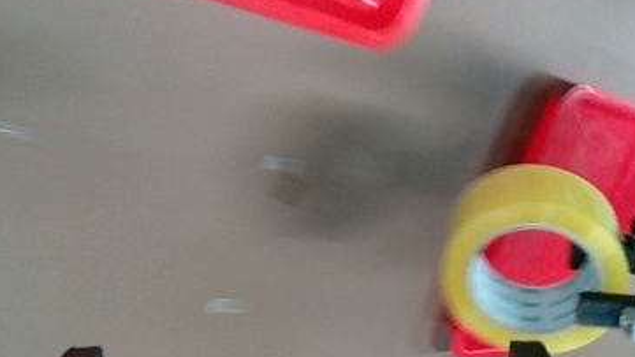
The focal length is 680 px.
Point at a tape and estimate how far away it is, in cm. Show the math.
Pixel: (518, 197)
Edges: (445, 248), (627, 267)
Size in pixels = √((627 − 445)² + (267 − 248)²) = 183 px
Physical size ≈ 11.3 cm
Depth = focal length × physical size / size in pixels = 680 × 11.3 / 183 = 42.0 cm
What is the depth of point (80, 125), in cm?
43.9
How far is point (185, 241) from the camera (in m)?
0.518
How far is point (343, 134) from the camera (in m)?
0.571
